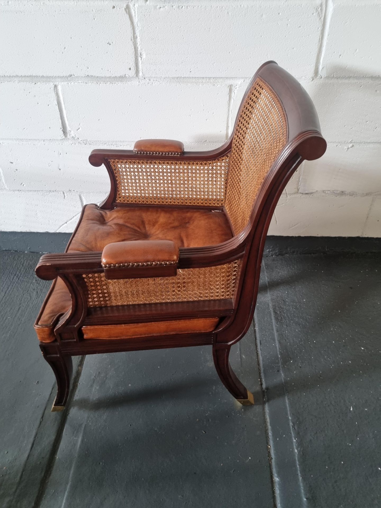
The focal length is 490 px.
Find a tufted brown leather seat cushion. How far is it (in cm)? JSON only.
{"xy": [128, 230], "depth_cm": 151.4}
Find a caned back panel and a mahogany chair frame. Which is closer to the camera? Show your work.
Caned back panel: at (254, 150), depth ≈ 130.6 cm
Mahogany chair frame: at (188, 257), depth ≈ 115.4 cm
Compare the depths: 115.4 < 130.6
Closer: mahogany chair frame
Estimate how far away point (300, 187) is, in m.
1.926
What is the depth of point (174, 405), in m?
1.514
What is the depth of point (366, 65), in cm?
162.1
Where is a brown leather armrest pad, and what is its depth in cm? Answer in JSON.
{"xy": [140, 259], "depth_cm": 110.2}
